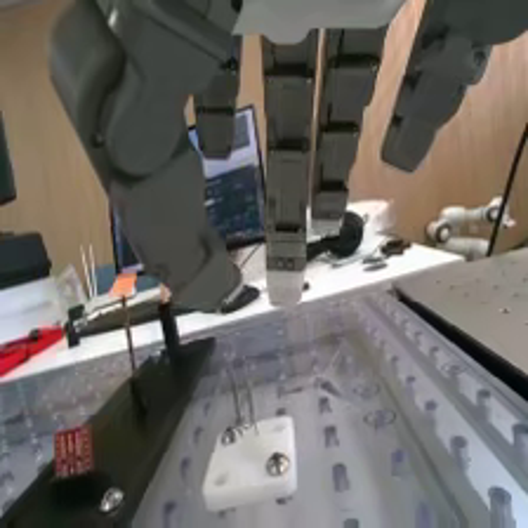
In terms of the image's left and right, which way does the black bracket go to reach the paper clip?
right
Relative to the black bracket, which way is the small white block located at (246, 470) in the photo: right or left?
right
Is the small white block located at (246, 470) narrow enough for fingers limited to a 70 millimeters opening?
yep
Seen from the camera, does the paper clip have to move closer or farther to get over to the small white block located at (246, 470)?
closer
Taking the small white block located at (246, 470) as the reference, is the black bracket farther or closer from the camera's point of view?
farther
